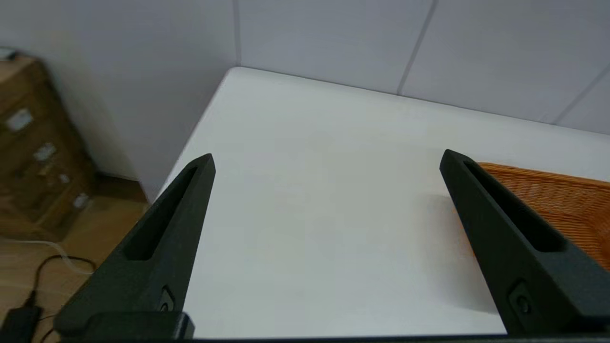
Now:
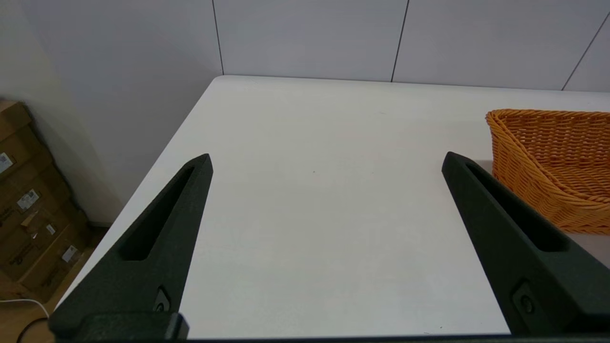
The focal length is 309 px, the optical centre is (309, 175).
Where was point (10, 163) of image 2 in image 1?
[30, 118]
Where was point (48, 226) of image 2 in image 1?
[63, 175]
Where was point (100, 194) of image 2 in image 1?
[111, 150]
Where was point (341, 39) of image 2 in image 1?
[357, 50]
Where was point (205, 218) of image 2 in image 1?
[216, 232]
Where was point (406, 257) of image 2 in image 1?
[377, 287]
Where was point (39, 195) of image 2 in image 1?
[55, 148]
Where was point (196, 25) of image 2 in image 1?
[217, 18]
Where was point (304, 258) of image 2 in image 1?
[294, 279]
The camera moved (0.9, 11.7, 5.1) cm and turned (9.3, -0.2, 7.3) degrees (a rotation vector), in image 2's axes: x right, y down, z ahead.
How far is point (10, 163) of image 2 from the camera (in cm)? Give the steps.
In image 1: (30, 118)
Lens distortion: small
Without the rotation = (30, 118) rotated by (-9.3, 0.2, -7.3) degrees = (32, 204)
Shift in y = 204 - 163 = 41 px
Pixels from centre = 204 - 175 = 29 px
Depth = (focal length * move down - pixels from centre * move ahead) / shift = (309 * 11.7 - 29 * 5.1) / 41 = (3615.3 - 147.9) / 41 = 3467.4 / 41 = 84.6 cm
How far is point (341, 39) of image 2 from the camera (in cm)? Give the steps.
In image 1: (357, 50)
Lens distortion: small
Without the rotation = (357, 50) rotated by (-9.3, 0.2, -7.3) degrees = (343, 100)
Shift in y = 100 - 39 = 61 px
Pixels from centre = 100 - 175 = -75 px
Depth = (focal length * move down - pixels from centre * move ahead) / shift = (309 * 11.7 - (-75) * 5.1) / 61 = (3615.3 - (-382.5)) / 61 = 3997.8 / 61 = 65.5 cm
